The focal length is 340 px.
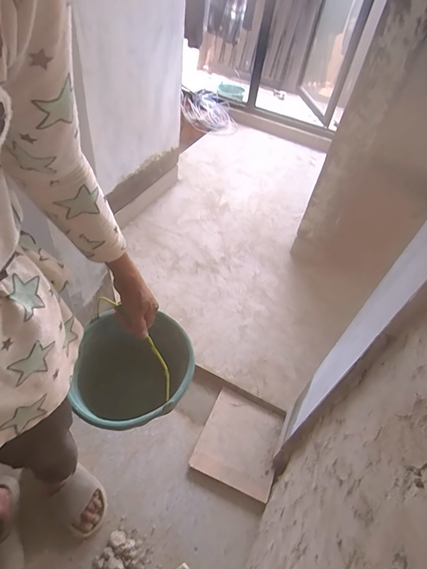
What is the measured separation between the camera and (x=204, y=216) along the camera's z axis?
1.785 meters

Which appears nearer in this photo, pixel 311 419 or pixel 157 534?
pixel 311 419

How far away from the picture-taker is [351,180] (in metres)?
1.294

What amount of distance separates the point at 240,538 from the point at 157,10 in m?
1.795

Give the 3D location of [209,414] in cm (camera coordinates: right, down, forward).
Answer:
(-1.2, 43.2, 112.6)

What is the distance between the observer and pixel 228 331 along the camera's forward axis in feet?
4.404

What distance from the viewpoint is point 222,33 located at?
239.4 cm

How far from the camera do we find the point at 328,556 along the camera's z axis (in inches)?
16.90

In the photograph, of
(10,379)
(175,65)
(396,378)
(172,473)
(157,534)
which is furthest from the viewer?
(175,65)

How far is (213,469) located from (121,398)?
34.7cm

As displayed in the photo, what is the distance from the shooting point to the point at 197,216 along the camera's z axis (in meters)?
1.780

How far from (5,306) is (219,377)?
95.1 cm

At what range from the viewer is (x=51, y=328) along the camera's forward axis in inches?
15.72

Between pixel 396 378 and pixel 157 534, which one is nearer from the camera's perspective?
pixel 396 378

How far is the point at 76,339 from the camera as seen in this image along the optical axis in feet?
1.577

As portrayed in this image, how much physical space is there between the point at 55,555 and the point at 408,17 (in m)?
1.671

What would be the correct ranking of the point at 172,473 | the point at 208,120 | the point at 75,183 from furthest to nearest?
the point at 208,120
the point at 172,473
the point at 75,183

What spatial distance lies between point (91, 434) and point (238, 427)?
46.3 centimetres

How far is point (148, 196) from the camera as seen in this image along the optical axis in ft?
5.933

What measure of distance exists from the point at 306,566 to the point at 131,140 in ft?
4.955

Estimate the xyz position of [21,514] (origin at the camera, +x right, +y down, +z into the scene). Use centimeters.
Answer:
(-50.1, 60.1, 88.8)

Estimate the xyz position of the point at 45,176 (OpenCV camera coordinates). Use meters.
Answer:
(-0.186, -0.119, 0.375)

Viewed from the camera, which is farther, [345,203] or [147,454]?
[345,203]
